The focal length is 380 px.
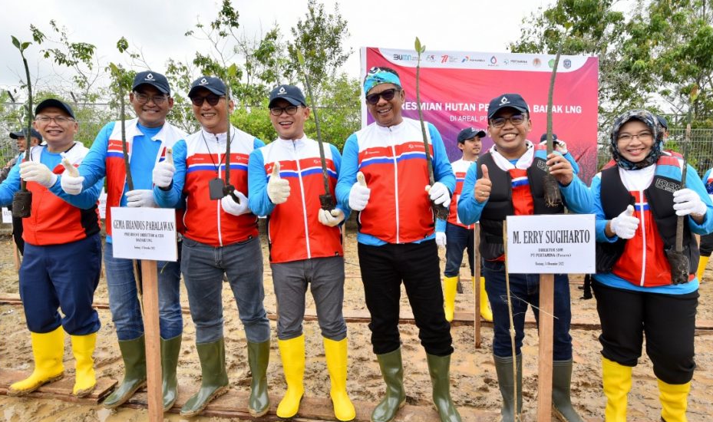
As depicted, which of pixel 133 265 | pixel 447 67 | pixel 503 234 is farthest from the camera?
pixel 447 67

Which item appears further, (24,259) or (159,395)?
(24,259)

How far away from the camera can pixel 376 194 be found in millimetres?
2479

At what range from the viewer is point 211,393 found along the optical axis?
2880 millimetres

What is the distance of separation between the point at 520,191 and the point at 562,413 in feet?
5.11

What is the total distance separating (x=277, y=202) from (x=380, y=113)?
2.94 feet

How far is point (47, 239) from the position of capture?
2.81m

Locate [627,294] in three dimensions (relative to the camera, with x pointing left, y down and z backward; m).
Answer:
(-1.62, 0.50, -2.25)

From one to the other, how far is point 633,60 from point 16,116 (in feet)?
56.0

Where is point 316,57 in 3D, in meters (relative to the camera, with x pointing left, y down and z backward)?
(1.82, -7.06, -17.31)

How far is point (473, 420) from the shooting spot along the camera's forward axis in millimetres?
2636

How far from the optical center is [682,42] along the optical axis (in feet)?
52.2

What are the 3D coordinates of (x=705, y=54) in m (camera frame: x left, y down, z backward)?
(-11.30, -5.08, -12.12)

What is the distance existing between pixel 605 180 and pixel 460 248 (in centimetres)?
243

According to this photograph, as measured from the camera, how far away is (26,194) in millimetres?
2618

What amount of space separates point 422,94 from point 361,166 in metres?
3.83

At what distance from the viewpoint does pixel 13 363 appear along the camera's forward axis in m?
3.74

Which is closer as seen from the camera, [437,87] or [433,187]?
[433,187]

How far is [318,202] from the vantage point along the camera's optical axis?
2582 millimetres

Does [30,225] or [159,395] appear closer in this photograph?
[159,395]

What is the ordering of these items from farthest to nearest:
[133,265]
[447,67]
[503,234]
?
[447,67] > [133,265] > [503,234]

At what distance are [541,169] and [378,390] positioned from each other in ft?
7.22

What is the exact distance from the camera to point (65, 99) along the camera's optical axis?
907 centimetres
